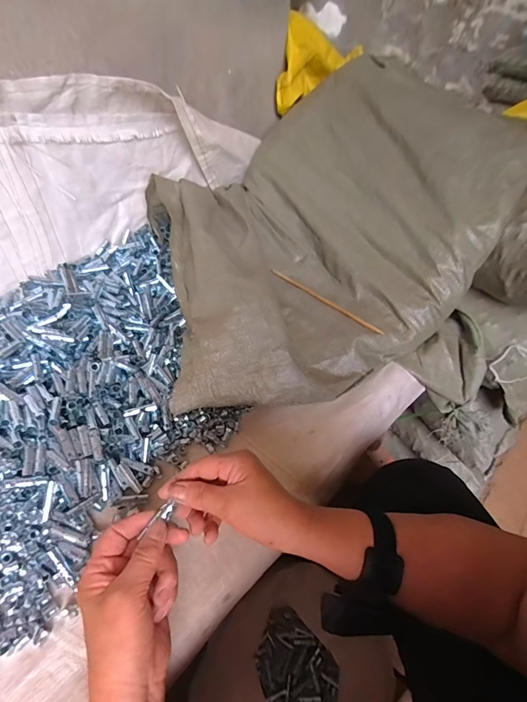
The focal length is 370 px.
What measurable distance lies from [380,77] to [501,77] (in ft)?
5.796

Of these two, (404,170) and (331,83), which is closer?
(404,170)

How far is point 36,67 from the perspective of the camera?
0.453 metres

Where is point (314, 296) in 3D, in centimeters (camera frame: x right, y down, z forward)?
(8.5, -8.9, 60.6)

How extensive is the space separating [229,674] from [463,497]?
46.2cm

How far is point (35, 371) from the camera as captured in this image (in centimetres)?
49.6

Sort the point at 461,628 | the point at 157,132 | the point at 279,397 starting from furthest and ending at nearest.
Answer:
the point at 157,132, the point at 279,397, the point at 461,628

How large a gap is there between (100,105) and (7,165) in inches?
5.92

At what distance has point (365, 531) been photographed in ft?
1.083

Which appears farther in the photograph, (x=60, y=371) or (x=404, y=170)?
(x=404, y=170)

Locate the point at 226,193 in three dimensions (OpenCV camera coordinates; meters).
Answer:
(-0.070, -0.294, 0.684)

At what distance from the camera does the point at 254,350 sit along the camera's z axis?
489 millimetres

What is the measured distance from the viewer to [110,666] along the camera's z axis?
0.266 m

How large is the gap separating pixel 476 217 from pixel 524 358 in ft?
1.023

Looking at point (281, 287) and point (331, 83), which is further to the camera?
point (331, 83)

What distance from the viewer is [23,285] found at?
1.884ft

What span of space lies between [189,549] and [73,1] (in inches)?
26.09

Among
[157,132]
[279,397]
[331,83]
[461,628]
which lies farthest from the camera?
[331,83]

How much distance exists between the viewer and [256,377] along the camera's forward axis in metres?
0.486

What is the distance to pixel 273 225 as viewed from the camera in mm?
676

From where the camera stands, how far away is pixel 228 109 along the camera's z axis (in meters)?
0.677

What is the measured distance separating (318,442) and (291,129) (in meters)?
0.581

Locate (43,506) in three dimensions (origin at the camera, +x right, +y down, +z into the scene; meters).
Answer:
(-0.242, 0.171, 0.403)
